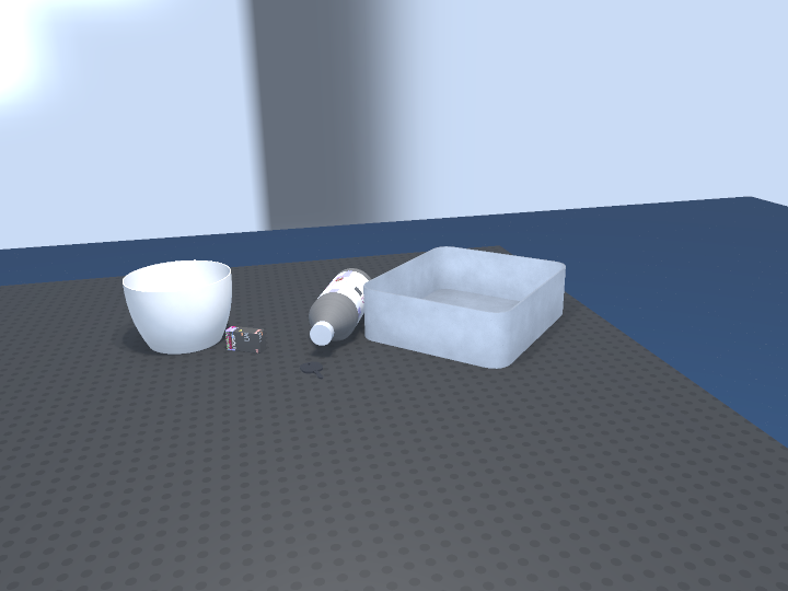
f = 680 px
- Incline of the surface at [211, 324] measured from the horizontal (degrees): 75
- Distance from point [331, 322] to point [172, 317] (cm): 21.0
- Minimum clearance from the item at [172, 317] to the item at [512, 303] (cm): 18.7
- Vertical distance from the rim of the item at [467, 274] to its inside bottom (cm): 7.5
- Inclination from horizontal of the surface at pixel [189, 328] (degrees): 76
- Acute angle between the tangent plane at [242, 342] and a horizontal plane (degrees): 90
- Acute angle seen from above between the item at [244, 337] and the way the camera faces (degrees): 74
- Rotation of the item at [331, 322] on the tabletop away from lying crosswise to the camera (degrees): 80
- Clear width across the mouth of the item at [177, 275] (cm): 14.4
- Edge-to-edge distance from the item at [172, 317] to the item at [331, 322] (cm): 11.3
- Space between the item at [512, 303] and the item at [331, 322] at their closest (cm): 0.6
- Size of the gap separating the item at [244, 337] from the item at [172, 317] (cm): 1.4
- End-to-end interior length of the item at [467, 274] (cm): 24.6
